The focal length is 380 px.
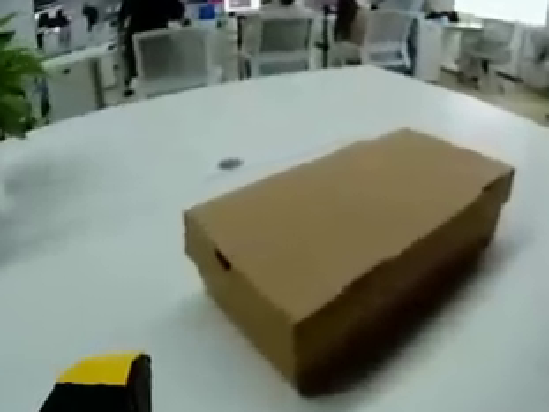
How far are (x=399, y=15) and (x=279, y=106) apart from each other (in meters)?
2.419

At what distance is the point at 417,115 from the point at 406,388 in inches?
25.46

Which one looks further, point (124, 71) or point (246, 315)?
point (124, 71)

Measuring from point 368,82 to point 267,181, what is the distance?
809 millimetres

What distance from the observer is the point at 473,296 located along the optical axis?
12.40 inches

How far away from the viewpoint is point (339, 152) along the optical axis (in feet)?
1.270

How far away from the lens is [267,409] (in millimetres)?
249

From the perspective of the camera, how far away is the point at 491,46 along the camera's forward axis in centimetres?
360.7

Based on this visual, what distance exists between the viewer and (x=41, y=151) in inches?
30.27

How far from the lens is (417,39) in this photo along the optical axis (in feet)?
10.174

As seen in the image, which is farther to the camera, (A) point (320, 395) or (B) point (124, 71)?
(B) point (124, 71)

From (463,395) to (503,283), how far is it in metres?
0.144

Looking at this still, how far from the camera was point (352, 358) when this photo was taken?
27.8 cm

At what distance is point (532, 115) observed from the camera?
284.2 centimetres

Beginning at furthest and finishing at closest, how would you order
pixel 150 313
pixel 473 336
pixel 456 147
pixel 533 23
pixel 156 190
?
pixel 533 23 > pixel 156 190 > pixel 456 147 > pixel 150 313 > pixel 473 336

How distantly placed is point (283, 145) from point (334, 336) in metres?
0.456

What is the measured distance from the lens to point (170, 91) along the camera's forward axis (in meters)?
2.040

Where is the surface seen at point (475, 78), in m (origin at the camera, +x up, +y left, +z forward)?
(1.567, -2.406, 3.899)

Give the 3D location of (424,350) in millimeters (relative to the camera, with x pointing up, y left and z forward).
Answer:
(-122, -118, 274)

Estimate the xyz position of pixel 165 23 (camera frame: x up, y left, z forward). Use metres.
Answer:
(1.278, 0.851, 2.413)

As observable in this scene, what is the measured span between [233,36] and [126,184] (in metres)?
3.248

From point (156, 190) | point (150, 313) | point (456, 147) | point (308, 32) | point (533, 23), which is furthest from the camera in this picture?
point (533, 23)
